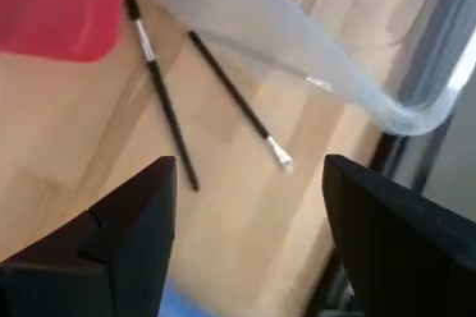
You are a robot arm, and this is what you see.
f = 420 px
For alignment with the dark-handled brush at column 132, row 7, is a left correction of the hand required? Yes.
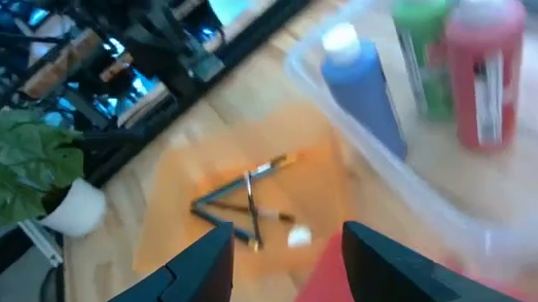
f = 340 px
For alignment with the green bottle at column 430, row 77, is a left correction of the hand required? No.
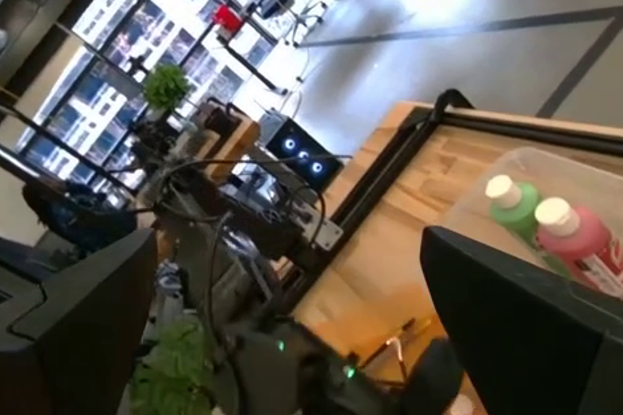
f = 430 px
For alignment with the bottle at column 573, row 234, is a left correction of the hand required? No.
